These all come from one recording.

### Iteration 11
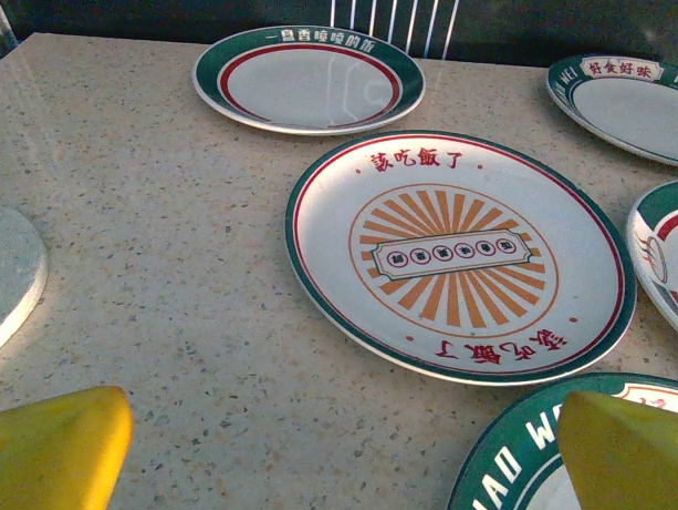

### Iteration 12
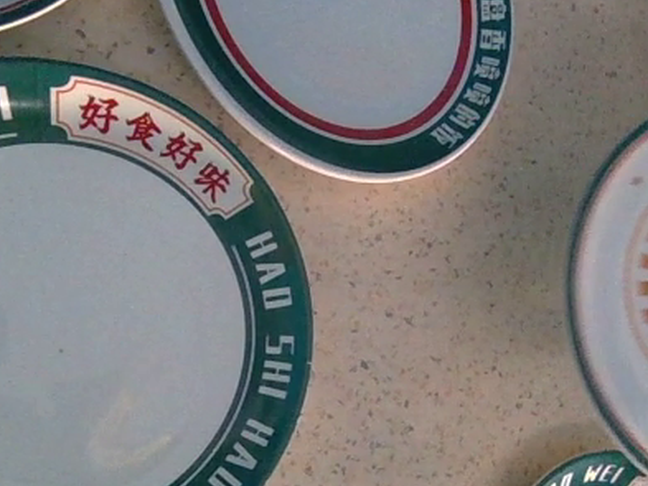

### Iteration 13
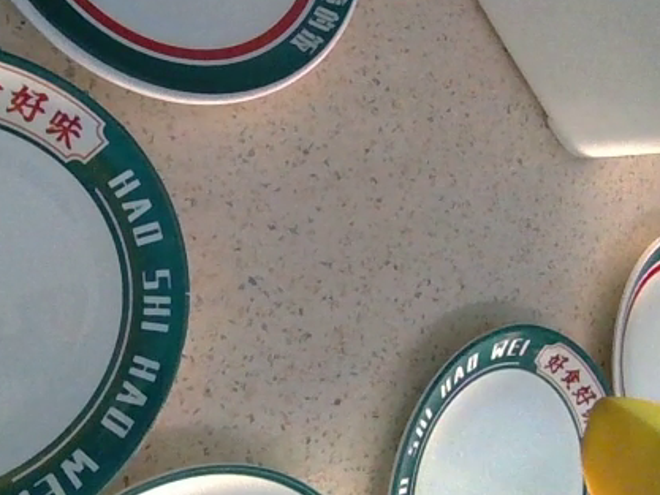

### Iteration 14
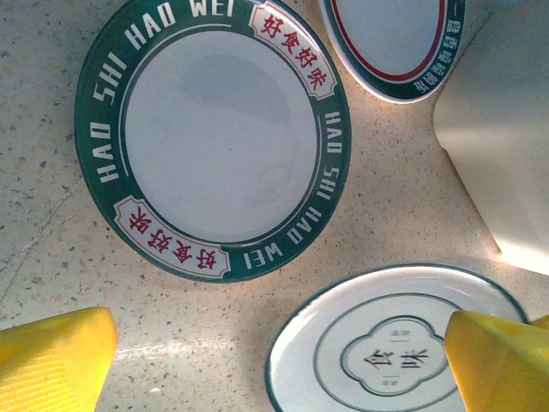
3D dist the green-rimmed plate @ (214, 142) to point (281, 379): 162mm.
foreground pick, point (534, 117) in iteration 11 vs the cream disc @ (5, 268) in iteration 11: The cream disc @ (5, 268) in iteration 11.
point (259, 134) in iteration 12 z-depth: 249mm.
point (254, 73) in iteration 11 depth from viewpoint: 356mm.
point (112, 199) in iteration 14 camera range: 171mm.
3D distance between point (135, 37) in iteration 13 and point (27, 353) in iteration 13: 131mm.
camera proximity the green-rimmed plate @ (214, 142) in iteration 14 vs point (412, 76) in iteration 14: The green-rimmed plate @ (214, 142) in iteration 14.
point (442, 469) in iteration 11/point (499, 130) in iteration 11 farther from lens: Point (499, 130) in iteration 11.
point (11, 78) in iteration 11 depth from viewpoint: 338mm.
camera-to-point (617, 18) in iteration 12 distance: 397mm.
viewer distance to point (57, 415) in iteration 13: 224mm.
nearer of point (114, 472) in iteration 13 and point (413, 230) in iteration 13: Point (114, 472) in iteration 13.
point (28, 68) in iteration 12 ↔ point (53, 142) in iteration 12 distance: 25mm.
